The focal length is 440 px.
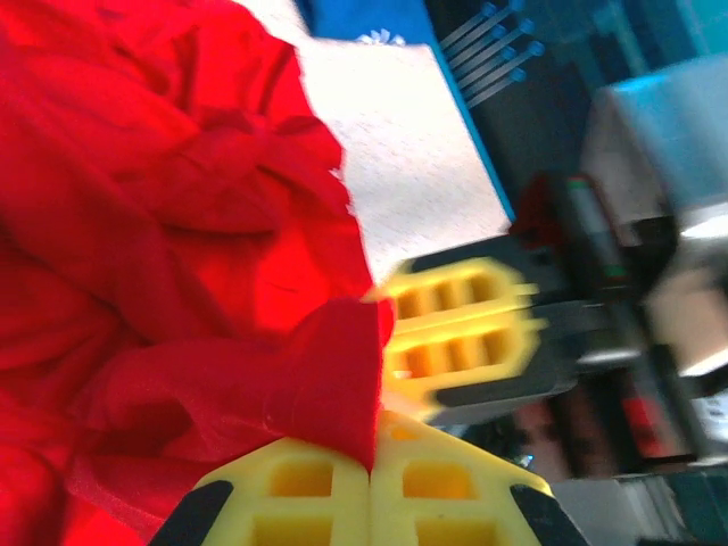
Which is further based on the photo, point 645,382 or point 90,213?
point 90,213

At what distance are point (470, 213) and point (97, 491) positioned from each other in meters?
0.554

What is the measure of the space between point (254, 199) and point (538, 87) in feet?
1.789

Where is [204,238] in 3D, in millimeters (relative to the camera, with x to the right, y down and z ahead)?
(-112, -24, 310)

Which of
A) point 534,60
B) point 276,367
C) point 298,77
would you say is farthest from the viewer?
point 534,60

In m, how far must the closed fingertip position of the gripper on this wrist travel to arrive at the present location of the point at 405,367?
0.050

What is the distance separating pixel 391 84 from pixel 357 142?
14.4 centimetres

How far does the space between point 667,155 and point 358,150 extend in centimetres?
43.2

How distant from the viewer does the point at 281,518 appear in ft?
0.192

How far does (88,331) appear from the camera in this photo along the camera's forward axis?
241 mm

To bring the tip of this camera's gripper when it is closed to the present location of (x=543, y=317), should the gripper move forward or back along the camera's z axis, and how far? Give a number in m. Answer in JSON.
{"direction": "forward", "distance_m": 0.038}

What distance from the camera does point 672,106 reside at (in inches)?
3.38

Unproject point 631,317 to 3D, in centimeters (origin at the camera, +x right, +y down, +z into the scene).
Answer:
(8.1, 1.4, 13.3)

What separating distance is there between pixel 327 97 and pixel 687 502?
1.001 m

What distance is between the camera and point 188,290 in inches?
9.84

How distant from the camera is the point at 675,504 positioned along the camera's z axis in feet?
2.855

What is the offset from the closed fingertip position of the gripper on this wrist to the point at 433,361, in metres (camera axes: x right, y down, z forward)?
(0.020, -0.007, 0.042)

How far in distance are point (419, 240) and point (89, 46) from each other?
364 mm

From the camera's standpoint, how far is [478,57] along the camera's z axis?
71.8cm

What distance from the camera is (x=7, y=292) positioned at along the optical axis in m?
0.223

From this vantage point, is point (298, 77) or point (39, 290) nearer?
point (39, 290)

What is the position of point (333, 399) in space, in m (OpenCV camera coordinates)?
(-0.005, 0.023, 0.078)

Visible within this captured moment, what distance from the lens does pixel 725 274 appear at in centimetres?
9.4

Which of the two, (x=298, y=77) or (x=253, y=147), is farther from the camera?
(x=298, y=77)

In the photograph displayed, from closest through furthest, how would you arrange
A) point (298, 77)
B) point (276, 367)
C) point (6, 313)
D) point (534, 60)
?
point (276, 367) → point (6, 313) → point (298, 77) → point (534, 60)

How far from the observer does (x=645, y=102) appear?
0.088 meters

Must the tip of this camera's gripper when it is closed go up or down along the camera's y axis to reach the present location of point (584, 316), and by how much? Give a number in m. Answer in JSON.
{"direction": "up", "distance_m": 0.021}
